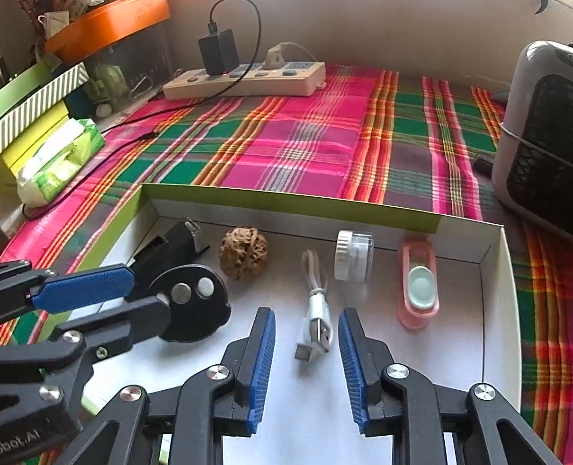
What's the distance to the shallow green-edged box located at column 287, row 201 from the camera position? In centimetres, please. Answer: 16.6
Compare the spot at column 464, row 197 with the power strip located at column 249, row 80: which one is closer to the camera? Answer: spot at column 464, row 197
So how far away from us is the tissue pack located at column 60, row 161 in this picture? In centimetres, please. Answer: 28.7
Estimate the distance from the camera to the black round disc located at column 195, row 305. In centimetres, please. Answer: 14.4
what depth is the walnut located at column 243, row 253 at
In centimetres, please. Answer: 15.4
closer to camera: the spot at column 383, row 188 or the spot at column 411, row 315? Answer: spot at column 411, row 315
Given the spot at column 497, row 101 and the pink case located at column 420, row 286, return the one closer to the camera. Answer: pink case located at column 420, row 286
